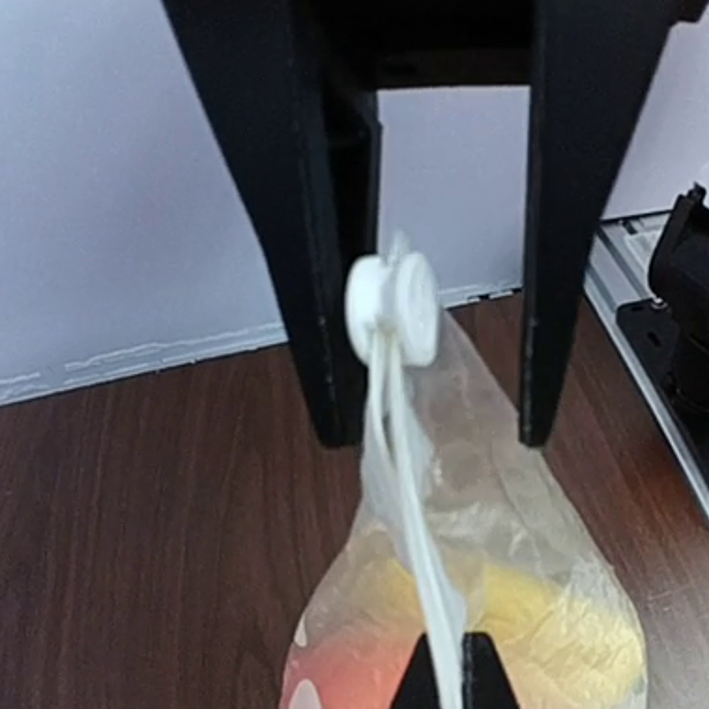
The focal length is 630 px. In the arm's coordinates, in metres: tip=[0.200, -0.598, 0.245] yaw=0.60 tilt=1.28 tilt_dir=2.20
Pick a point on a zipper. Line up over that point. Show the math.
Zipper: at (408, 483)
Going straight down, the gripper lands at: (454, 660)
Error right in the image ~ -0.004 m
Error up in the image ~ 0.019 m
Image right, in the arm's axes = (cos(yaw), sin(yaw)) = (cos(0.60), sin(0.60)) = (0.825, 0.565)
Image up, in the arm's axes = (-sin(yaw), cos(yaw)) = (-0.565, 0.825)
Move = error right * image right + error up * image up = -0.004 * (0.825, 0.565) + 0.019 * (-0.565, 0.825) = (-0.014, 0.013) m
Target = tip + move = (0.200, -0.598) + (-0.014, 0.013) = (0.186, -0.585) m
Length of the move = sqrt((-0.014)**2 + 0.013**2) = 0.019 m
Lined up before the move (within 0.02 m)? 0.019 < 0.02, so yes
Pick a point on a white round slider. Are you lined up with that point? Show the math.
White round slider: at (391, 311)
Going straight down, the gripper lands at: (454, 660)
Error right in the image ~ -0.004 m
Error up in the image ~ 0.029 m
Image right, in the arm's axes = (cos(yaw), sin(yaw)) = (cos(0.60), sin(0.60)) = (0.825, 0.565)
Image up, in the arm's axes = (-sin(yaw), cos(yaw)) = (-0.565, 0.825)
Move = error right * image right + error up * image up = -0.004 * (0.825, 0.565) + 0.029 * (-0.565, 0.825) = (-0.020, 0.022) m
Target = tip + move = (0.200, -0.598) + (-0.020, 0.022) = (0.180, -0.576) m
Length of the move = sqrt((-0.020)**2 + 0.022**2) = 0.030 m
Lined up (within 0.02 m)? 0.030 >= 0.02, so no
